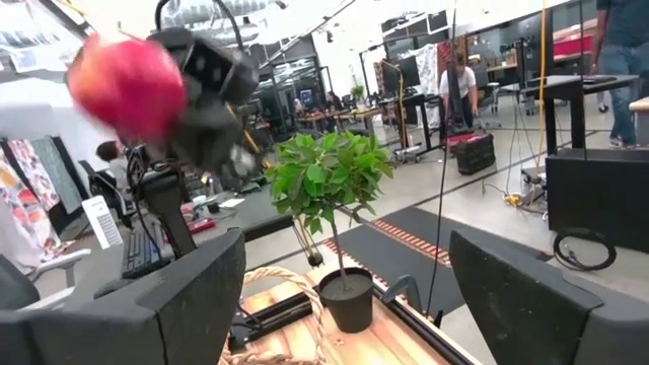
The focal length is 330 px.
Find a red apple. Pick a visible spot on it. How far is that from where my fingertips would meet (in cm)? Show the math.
Where the fingertips would meet: at (353, 240), depth ≈ 10.9 cm
Red apple: at (125, 77), depth ≈ 20.4 cm
Ahead = object depth - fingertip depth = 20.4 - 10.9 = 9.5 cm
Right of the fingertips ≈ -13.4 cm
Down from the fingertips ≈ -8.6 cm
Distance = √(ahead² + right² + down²) = √(9.5² + (-13.4)² + (-8.6)²) = 18.5 cm
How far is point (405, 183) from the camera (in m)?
4.291
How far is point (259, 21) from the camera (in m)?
5.374
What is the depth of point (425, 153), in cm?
532.2
